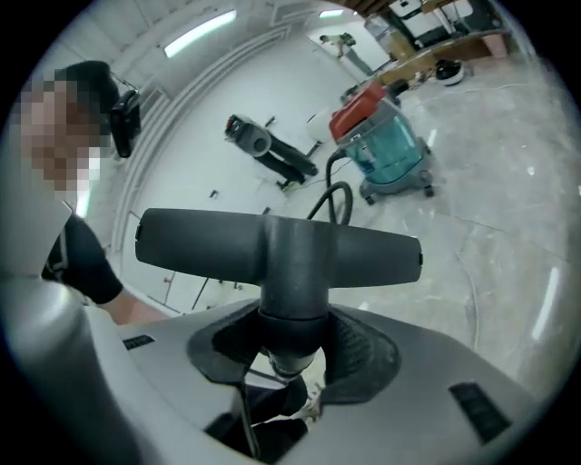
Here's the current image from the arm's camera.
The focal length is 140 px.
depth from camera for the floor nozzle located at column 276, row 250
Report lengths in mm. Digits only. Answer: 80
depth from camera for the surface at column 180, row 202
Report lengths in mm. Digits only. Answer: 2210
depth from camera for the surface at column 362, row 266
Report lengths in mm. Digits only. Answer: 86
depth from camera for the surface at column 251, row 206
Report lengths in mm. Digits only. Answer: 2567
depth from camera for the surface at column 259, row 311
Report lengths in mm. Digits only. Answer: 84
depth from camera for the surface at column 397, row 212
Report lengths in mm. Digits only. Answer: 489
Estimate how far from the lens the surface at column 397, row 232 is. Report lengths in mm. Digits only. Answer: 453
I need to know: is the surface at column 241, row 171 over 6000 millimeters from the camera? Answer: no
